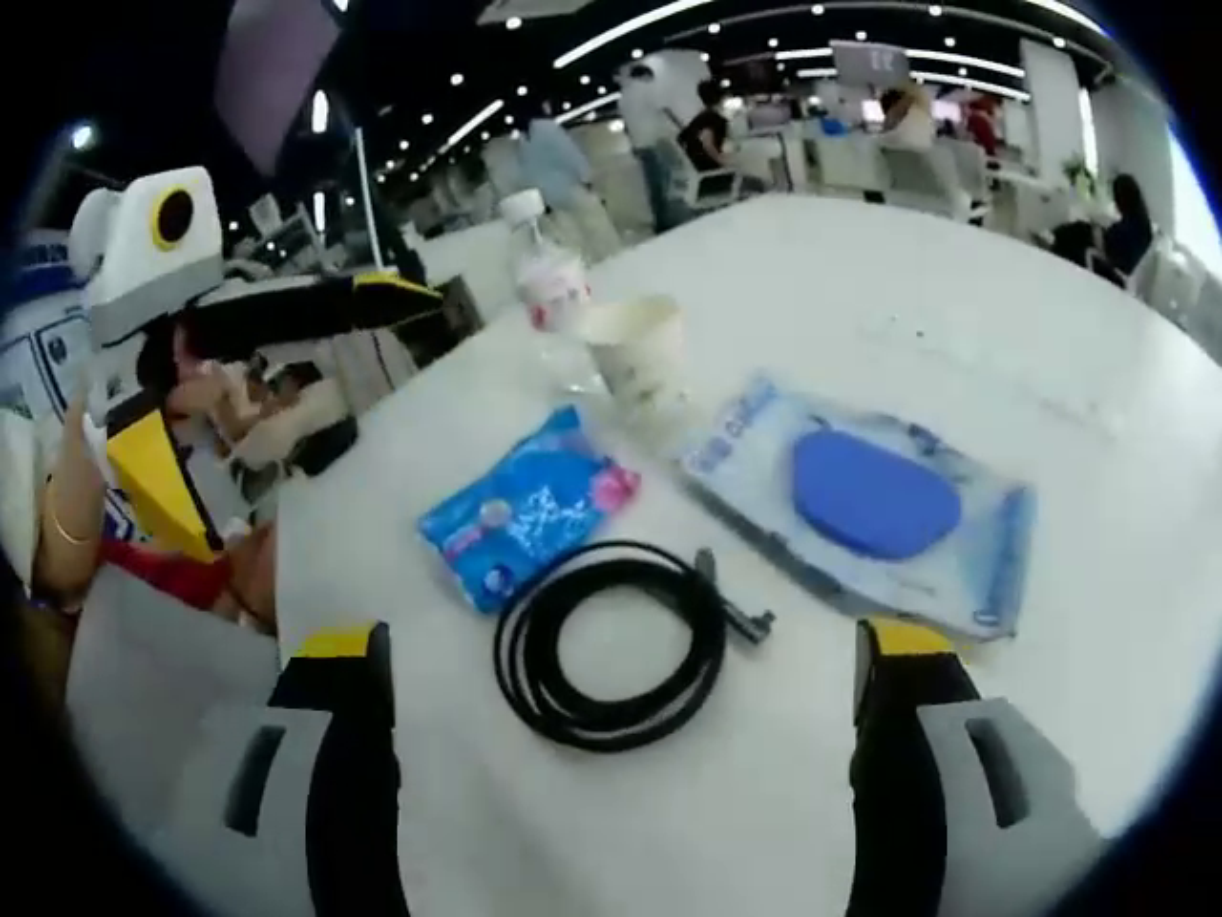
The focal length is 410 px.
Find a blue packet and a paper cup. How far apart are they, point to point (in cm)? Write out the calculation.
Blue packet: pixel (541, 501), depth ≈ 23.9 cm
Paper cup: pixel (642, 371), depth ≈ 24.8 cm
Offset in the image plane ≈ 10.0 cm
Depth offset = 24.8 − 23.9 = 0.9 cm
Distance = √(offset in the image plane² + depth offset²) = √(10.0² + 0.9²) = 10.0 cm
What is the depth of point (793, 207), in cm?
68.8
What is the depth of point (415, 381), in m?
0.498
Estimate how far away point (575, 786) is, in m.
0.131
